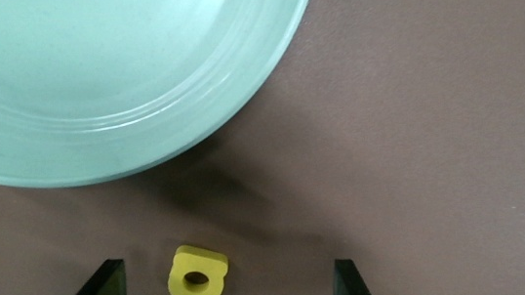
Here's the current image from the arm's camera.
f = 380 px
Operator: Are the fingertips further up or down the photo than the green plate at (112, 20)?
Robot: down
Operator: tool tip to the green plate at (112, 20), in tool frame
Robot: left 45 millimetres; up 105 millimetres; back 6 millimetres
